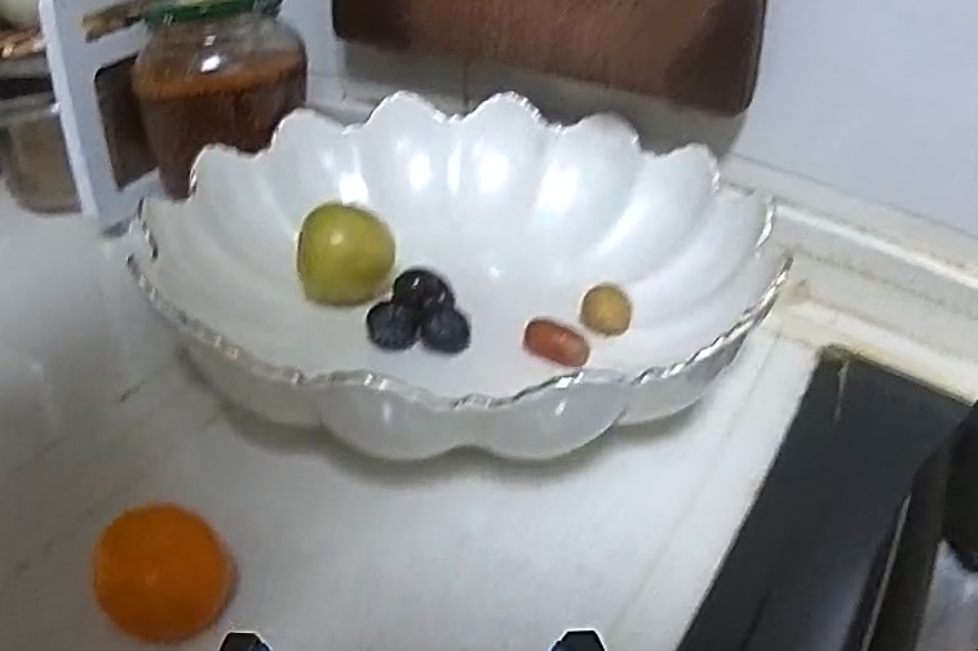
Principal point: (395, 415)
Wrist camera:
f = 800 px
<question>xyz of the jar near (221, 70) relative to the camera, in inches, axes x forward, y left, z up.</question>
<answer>(15.4, 4.0, 7.8)</answer>
